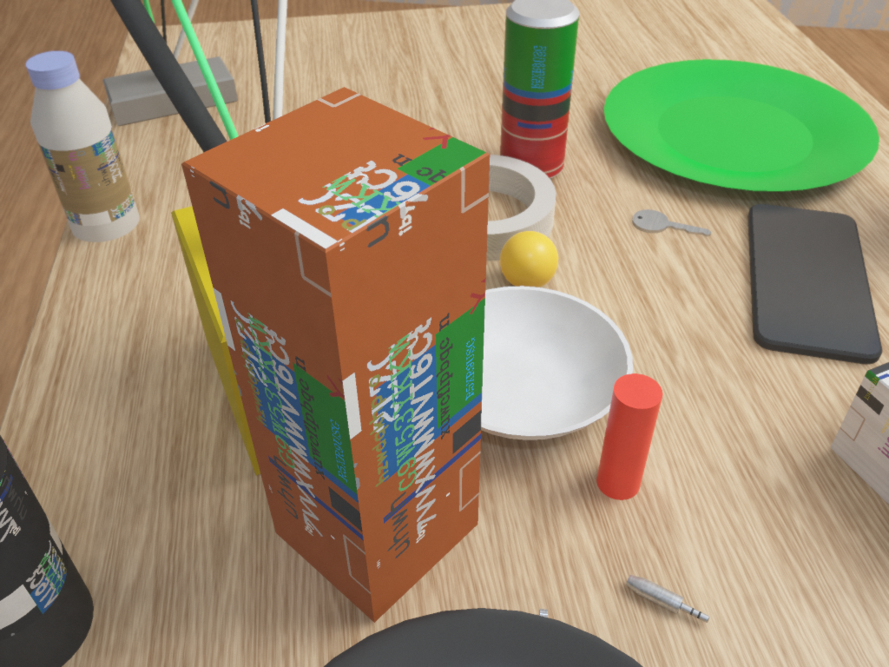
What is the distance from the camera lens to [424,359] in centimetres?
31.9

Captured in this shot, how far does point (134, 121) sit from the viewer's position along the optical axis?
752 millimetres

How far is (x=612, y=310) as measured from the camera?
0.563 metres

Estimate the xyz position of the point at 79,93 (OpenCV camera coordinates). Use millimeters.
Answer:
(-246, -162, 564)

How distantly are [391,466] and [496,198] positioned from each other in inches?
14.39

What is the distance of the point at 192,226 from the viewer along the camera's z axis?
1.505ft

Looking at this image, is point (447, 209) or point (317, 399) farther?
point (317, 399)

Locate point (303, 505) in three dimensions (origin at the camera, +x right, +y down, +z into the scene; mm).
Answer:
(-65, 79, 383)

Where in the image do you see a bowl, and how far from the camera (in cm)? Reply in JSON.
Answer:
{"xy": [547, 363], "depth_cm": 52.1}

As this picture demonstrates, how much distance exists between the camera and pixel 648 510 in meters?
0.445

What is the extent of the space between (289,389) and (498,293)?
9.25 inches

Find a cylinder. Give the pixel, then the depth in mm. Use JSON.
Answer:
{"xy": [628, 435], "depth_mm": 415}

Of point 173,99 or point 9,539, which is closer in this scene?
point 9,539

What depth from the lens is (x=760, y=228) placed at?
61.6 cm

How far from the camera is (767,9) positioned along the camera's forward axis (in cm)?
93.0

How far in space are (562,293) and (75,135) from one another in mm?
344

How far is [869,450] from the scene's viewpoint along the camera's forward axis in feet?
1.467

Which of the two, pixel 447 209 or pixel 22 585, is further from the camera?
pixel 22 585

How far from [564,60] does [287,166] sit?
0.383 metres
